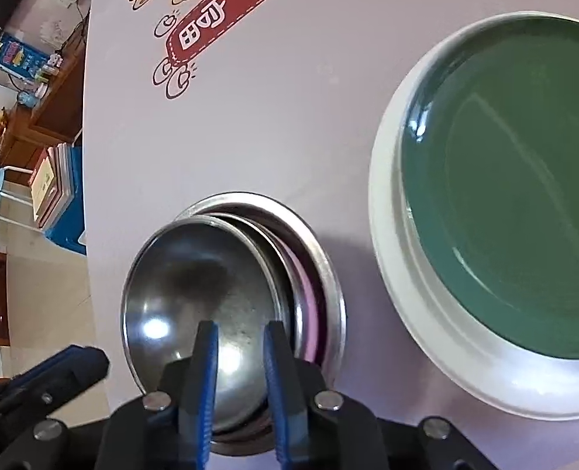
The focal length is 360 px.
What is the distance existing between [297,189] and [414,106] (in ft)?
0.326

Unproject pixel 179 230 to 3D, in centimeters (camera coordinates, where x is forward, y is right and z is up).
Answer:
(18.3, -5.8, 0.2)

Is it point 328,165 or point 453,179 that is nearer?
point 453,179

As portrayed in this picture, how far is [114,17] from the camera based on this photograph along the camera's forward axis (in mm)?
509

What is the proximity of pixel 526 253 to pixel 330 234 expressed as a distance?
0.122 metres

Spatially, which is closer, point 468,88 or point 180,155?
point 468,88

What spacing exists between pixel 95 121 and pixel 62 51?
2.062 m

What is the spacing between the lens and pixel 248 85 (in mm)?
289

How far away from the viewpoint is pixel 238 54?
0.305 metres

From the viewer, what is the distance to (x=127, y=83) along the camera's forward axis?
1.348 feet

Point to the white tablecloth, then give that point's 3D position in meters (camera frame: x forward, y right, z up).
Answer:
[296,70], at (0.266, 0.009, 0.131)

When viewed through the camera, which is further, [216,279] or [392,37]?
[392,37]

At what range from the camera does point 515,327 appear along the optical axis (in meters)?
0.127

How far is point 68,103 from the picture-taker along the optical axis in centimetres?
186.3

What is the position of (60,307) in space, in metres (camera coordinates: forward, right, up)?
(1.840, -1.390, -0.453)

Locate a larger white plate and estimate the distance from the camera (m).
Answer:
(389, 210), 0.189 m

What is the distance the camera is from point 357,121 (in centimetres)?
23.1

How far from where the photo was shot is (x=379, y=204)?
0.193 metres

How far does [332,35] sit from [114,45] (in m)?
0.410

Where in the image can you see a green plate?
[553,199]
